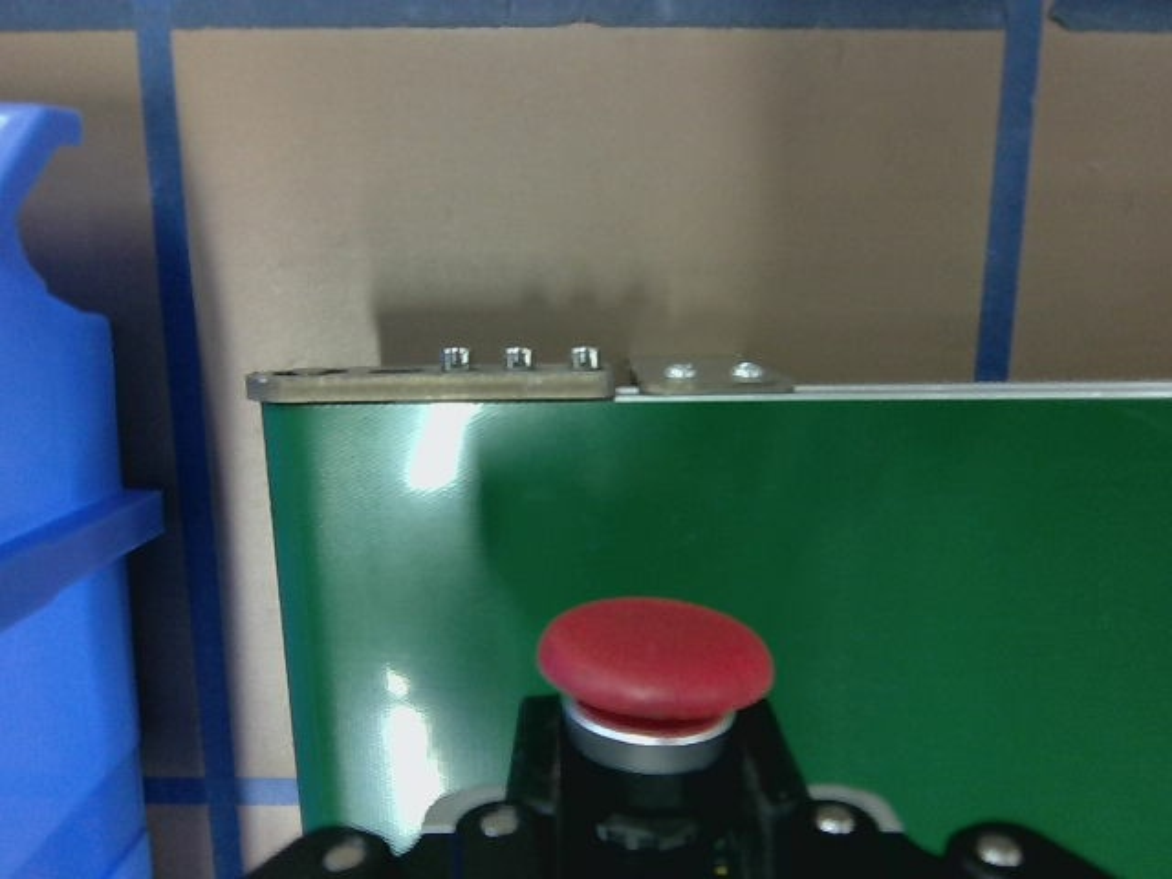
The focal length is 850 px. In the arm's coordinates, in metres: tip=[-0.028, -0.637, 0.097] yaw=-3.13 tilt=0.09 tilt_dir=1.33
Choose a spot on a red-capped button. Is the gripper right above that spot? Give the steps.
Red-capped button: at (661, 660)
Where the gripper would land: (656, 746)
Offset right in the image ≈ 0.000 m
Offset up in the image ≈ 0.024 m
Image right, in the arm's axes = (cos(yaw), sin(yaw)) = (cos(-3.13), sin(-3.13)) = (-1.000, -0.012)
Image up, in the arm's axes = (-sin(yaw), cos(yaw)) = (0.012, -1.000)
Move = offset right * image right + offset up * image up = 0.000 * (-1.000, -0.012) + 0.024 * (0.012, -1.000) = (0.000, -0.024) m
Target = tip + move = (-0.028, -0.637) + (0.000, -0.024) = (-0.028, -0.661) m
Distance to move = sqrt(0.000^2 + (-0.024)^2) = 0.024 m
Lined up (within 0.02 m)? 0.024 >= 0.02, so no
